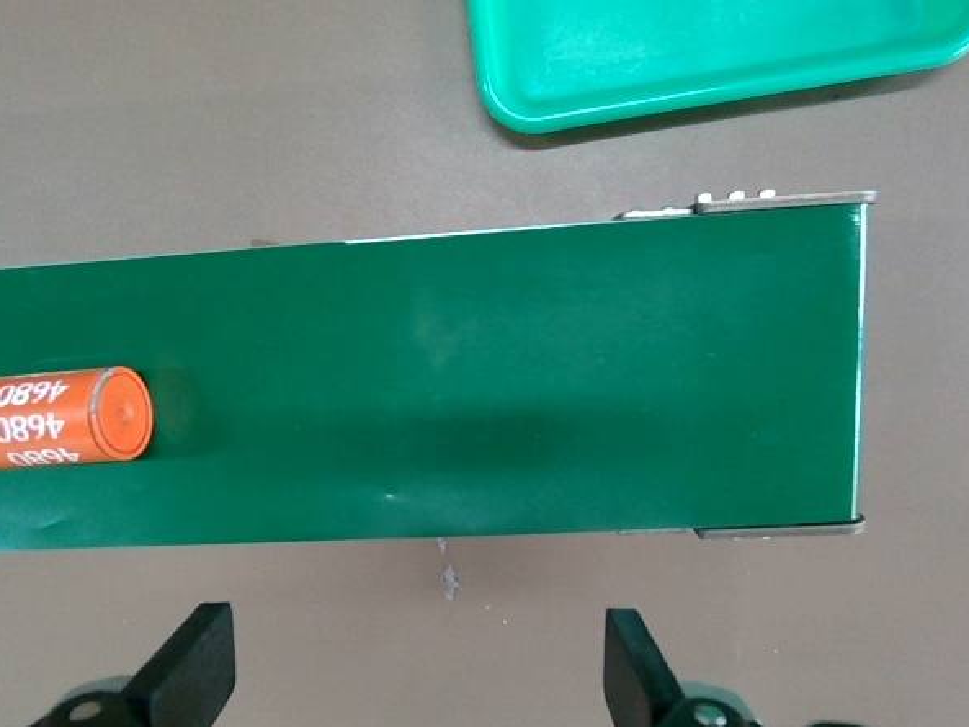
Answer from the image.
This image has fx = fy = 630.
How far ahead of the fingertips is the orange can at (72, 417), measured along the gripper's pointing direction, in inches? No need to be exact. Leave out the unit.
5
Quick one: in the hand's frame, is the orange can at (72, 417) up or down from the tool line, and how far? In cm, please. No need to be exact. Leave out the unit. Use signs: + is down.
-4
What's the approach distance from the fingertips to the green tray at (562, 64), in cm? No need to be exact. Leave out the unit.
20
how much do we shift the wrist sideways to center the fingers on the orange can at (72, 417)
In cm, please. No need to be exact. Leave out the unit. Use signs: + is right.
-16
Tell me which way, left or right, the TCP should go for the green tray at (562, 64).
right
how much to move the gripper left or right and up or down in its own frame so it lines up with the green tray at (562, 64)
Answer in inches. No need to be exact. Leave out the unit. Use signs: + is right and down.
3, -9
